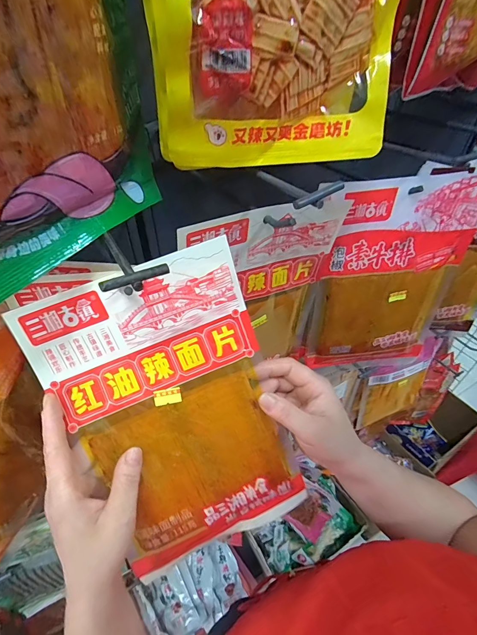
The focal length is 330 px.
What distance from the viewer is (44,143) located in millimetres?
190

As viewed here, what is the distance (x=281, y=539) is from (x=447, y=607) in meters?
0.830

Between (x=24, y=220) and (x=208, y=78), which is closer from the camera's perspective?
(x=24, y=220)

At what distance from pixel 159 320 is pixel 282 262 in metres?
0.157

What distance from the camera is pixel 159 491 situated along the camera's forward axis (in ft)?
0.888

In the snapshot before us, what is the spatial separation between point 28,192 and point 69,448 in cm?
18.1

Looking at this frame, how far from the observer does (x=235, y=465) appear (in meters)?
0.287

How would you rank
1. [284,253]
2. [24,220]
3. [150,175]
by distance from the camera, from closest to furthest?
[24,220], [150,175], [284,253]

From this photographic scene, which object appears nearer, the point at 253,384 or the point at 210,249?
the point at 210,249

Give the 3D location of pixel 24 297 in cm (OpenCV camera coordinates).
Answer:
(-16.7, -1.4, 25.1)

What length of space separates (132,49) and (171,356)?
0.715ft

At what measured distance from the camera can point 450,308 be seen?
0.528 m

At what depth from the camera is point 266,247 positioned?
334 mm

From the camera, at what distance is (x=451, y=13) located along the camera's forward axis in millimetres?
335

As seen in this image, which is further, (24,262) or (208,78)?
(208,78)

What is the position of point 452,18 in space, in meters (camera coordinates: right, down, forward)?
(0.200, -0.278, 0.337)

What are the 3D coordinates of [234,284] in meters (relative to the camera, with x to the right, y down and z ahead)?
(-0.004, -0.026, 0.273)

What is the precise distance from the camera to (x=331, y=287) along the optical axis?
41.1 centimetres

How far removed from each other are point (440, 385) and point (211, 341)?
0.903m

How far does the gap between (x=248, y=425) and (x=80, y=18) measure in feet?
0.960

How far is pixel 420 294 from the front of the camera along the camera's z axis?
430mm

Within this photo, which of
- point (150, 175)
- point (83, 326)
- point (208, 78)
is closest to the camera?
point (208, 78)

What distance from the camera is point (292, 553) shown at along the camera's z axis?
87.5cm
